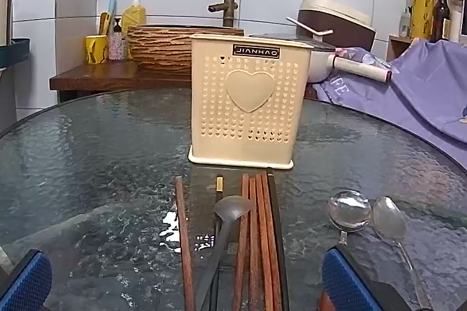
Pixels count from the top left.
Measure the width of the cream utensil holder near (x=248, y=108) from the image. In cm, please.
13.3 cm
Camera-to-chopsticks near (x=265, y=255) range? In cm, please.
25.4 cm
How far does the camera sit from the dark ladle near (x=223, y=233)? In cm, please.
28.4 cm
